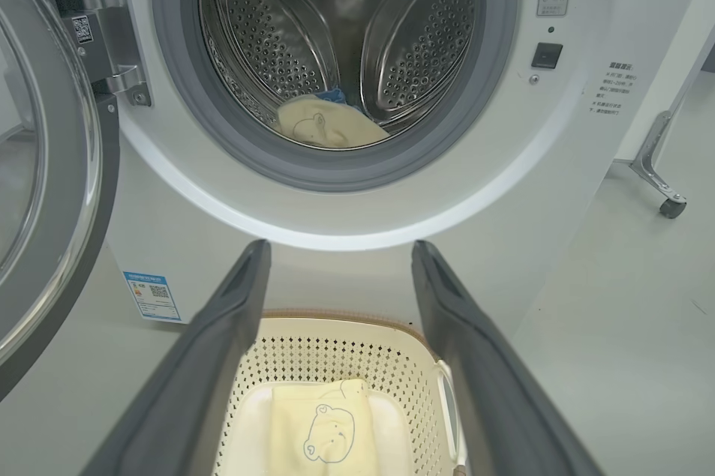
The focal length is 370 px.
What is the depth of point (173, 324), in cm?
59.9
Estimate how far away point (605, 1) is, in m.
0.286
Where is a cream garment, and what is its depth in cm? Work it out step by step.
Location: (322, 432)
Endpoints: (271, 427), (372, 427)
Size in pixels = 372 − 271 = 101 px
True size ≈ 12.7 cm
Depth = focal length × true size ÷ size in pixels = 370 × 12.7 ÷ 101 = 46.5 cm
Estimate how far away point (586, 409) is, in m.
0.524
